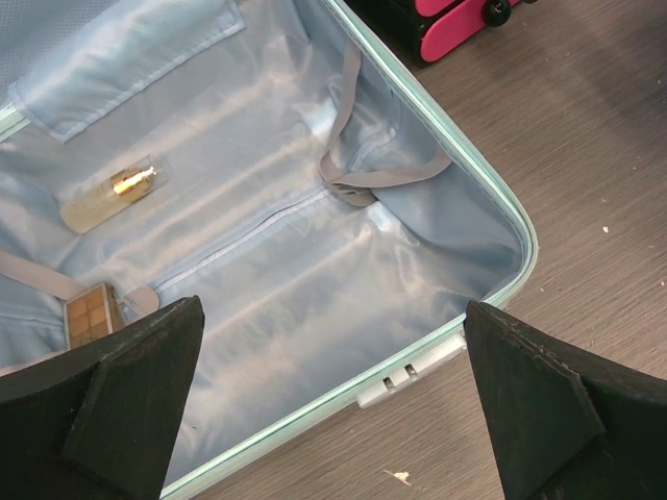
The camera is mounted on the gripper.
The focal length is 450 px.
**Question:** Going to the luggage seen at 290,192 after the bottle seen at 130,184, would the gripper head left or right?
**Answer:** right

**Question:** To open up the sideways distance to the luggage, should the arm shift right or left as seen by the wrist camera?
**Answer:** right

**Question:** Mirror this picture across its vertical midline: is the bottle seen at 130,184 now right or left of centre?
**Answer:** right

